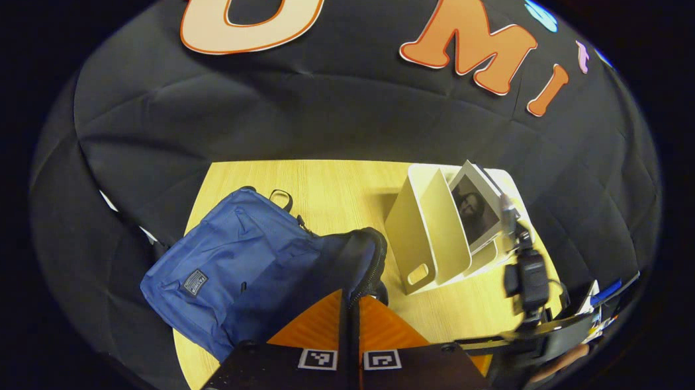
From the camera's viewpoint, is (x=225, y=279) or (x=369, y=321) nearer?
(x=369, y=321)

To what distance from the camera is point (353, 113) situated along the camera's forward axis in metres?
0.485

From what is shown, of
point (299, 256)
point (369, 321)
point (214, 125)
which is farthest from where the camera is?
point (214, 125)

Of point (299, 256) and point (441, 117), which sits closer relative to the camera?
point (299, 256)

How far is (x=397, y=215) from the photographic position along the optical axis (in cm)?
45.0

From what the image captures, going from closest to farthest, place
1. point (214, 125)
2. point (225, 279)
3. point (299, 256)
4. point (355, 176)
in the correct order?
point (225, 279), point (299, 256), point (214, 125), point (355, 176)

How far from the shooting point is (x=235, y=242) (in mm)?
313

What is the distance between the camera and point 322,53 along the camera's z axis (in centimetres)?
32.4

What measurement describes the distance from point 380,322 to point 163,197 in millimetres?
735

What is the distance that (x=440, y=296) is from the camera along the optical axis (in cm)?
38.7

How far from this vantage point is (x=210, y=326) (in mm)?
204

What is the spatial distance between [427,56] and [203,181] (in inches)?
27.81

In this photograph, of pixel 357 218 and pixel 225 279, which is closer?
pixel 225 279

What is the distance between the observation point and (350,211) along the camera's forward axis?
0.532 metres

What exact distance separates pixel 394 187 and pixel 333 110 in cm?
30.3

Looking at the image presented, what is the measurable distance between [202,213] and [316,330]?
50.5 cm

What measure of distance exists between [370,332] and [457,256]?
0.339 meters

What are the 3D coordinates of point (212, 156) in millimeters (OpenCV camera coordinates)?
(-390, -134, 519)

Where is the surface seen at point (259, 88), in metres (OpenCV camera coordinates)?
(-0.185, -0.263, 0.375)

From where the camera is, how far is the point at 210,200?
47.6cm

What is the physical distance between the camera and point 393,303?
1.204 ft

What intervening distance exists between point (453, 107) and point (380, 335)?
0.599 metres

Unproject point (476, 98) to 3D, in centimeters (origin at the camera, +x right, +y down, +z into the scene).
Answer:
(35.9, -31.2, 45.1)
